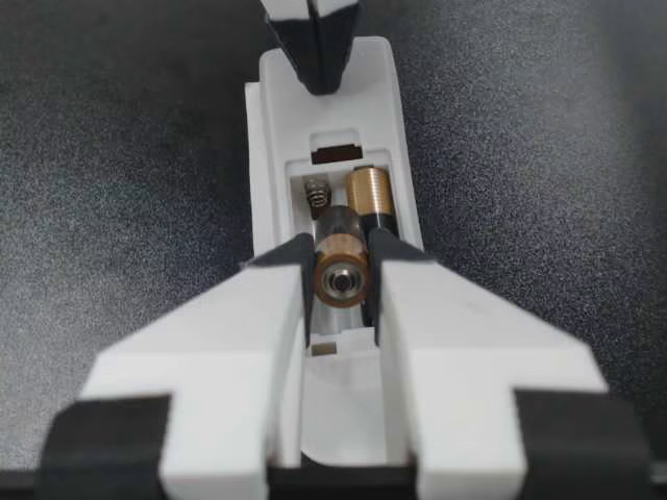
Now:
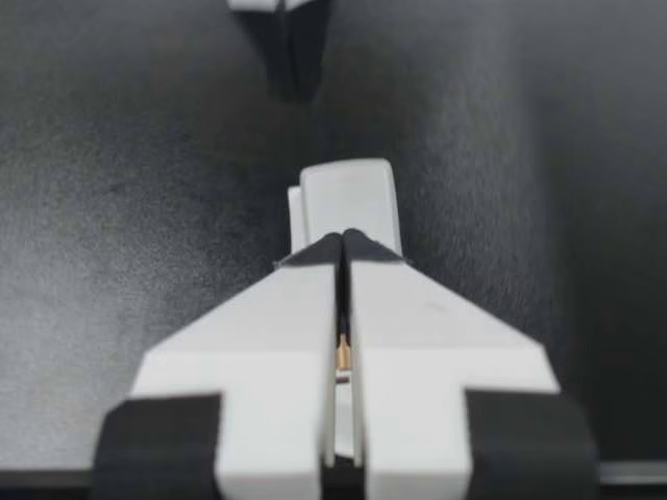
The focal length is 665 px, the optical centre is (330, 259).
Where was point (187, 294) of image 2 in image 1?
[99, 233]
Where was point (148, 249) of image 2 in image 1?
[46, 172]
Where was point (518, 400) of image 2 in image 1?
on the gripper
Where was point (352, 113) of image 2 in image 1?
out of view
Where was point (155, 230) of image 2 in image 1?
[57, 147]
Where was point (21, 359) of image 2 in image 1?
out of view
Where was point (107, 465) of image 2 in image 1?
on the gripper
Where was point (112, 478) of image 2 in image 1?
on the gripper
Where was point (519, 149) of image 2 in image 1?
[569, 25]
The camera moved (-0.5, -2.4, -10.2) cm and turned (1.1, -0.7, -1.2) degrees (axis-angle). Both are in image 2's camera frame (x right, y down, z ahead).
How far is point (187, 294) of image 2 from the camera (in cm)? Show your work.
In image 1: (99, 233)
Lens distortion: small
Without the rotation = (99, 233) rotated by (-1.1, 0.7, 1.2) degrees = (109, 241)
Shift in x = 109 - 187 = -78 px
Pixels from centre = 109 - 330 = -221 px
Depth = (focal length * move right - pixels from centre * move ahead) / shift = (665 * (-0.5) - (-221) * (-10.2)) / (-78) = (-332.5 - 2254.2) / (-78) = -2586.7 / (-78) = 33.2 cm
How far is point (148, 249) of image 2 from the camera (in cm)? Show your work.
In image 1: (46, 172)
Lens distortion: small
Without the rotation = (46, 172) rotated by (-1.1, 0.7, 1.2) degrees = (58, 180)
Shift in x = 58 - 148 = -90 px
Pixels from centre = 58 - 330 = -272 px
Depth = (focal length * move right - pixels from centre * move ahead) / shift = (665 * (-0.5) - (-272) * (-10.2)) / (-90) = (-332.5 - 2774.4) / (-90) = -3106.9 / (-90) = 34.5 cm
